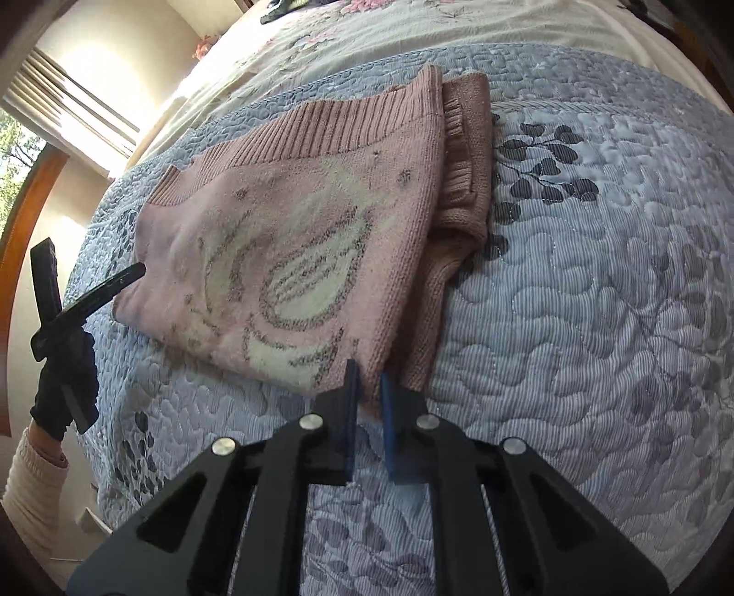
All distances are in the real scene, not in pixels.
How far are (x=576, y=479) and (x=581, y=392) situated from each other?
0.150 feet

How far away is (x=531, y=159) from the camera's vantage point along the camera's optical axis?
15.5 cm

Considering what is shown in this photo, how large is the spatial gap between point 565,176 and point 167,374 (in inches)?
15.30

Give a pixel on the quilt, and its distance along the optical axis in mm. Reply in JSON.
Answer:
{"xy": [596, 298], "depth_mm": 111}

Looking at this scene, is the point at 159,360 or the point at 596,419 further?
the point at 159,360

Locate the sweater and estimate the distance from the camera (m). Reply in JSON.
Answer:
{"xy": [285, 239], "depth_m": 0.195}

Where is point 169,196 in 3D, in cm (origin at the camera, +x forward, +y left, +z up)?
(31.9, 29.3, 15.5)

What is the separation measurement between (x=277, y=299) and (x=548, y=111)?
268mm

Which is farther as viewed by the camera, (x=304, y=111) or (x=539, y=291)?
(x=304, y=111)

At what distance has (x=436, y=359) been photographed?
0.14 meters

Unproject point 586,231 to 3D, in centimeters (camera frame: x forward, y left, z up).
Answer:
(12.3, -12.6, 4.0)

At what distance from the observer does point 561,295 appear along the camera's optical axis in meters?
0.12

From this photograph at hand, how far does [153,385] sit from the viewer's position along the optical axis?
0.23 meters

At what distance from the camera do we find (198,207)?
0.25 metres

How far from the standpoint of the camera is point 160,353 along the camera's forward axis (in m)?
0.24

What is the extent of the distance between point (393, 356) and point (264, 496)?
0.09m

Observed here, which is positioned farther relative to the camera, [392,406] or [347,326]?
[347,326]

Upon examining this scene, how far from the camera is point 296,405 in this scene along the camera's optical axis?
167 millimetres

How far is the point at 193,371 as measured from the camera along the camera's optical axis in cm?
21.9
